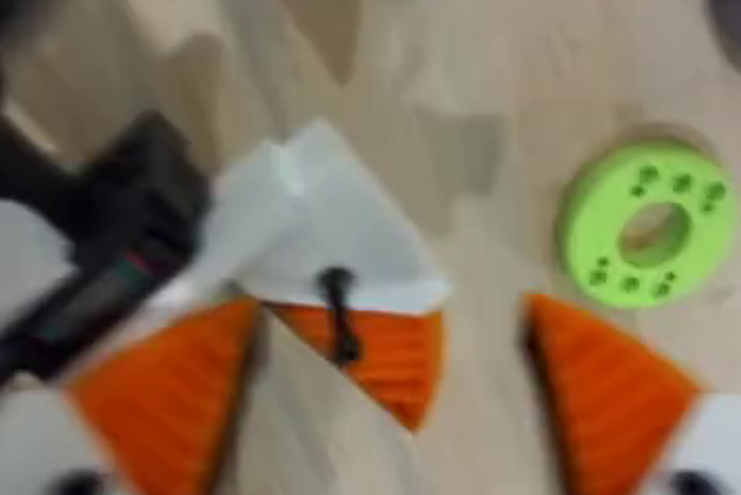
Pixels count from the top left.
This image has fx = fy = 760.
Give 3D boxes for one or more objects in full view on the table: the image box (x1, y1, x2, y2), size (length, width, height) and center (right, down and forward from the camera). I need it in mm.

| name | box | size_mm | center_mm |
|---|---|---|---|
| green ring | [557, 143, 739, 309] | [86, 82, 20] | [134, -13, 377] |

